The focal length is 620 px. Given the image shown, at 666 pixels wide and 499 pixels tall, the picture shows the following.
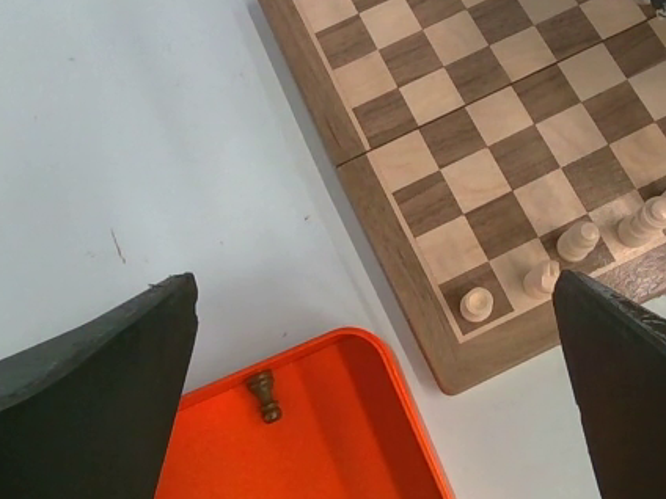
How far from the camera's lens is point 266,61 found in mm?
409

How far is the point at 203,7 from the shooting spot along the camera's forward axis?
42.6 centimetres

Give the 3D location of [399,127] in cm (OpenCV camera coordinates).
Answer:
(3.9, -7.2, 35.6)

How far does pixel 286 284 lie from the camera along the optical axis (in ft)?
1.230

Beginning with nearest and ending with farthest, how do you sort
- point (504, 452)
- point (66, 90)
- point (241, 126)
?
point (504, 452), point (241, 126), point (66, 90)

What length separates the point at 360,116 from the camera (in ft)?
1.189

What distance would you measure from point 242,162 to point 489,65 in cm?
16.6

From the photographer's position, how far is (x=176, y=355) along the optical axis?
138 mm

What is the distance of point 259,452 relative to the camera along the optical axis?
0.354 meters

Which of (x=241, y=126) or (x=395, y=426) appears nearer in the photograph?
(x=395, y=426)

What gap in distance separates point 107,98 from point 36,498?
381mm

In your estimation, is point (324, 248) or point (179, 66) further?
point (179, 66)

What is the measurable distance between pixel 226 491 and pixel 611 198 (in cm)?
26.7

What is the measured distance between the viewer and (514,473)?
331mm

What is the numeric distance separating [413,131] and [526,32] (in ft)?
0.306

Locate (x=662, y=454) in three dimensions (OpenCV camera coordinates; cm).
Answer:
(5.1, 3.2, 9.3)

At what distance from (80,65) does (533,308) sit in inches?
13.49

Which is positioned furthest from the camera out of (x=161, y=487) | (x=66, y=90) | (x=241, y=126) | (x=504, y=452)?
(x=66, y=90)

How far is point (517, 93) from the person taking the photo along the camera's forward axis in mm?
347

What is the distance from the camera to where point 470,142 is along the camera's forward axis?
34.6 cm

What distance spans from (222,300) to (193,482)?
0.334ft

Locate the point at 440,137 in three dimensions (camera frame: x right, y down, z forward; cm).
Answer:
(6.3, -6.5, 35.0)

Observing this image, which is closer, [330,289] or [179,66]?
[330,289]
